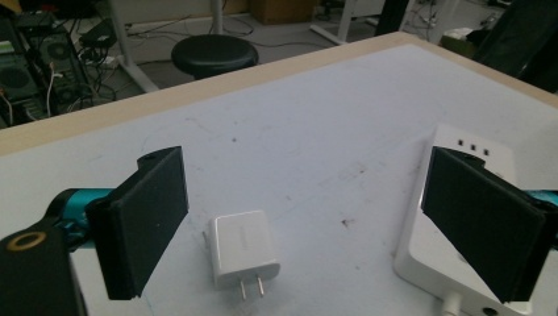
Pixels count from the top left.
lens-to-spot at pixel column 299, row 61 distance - 51.4 centimetres
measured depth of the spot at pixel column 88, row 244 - 6.8 centimetres
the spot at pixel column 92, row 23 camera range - 208.8 centimetres
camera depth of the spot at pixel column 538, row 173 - 35.5 centimetres
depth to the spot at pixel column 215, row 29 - 179.4 centimetres
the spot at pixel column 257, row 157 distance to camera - 31.8 centimetres
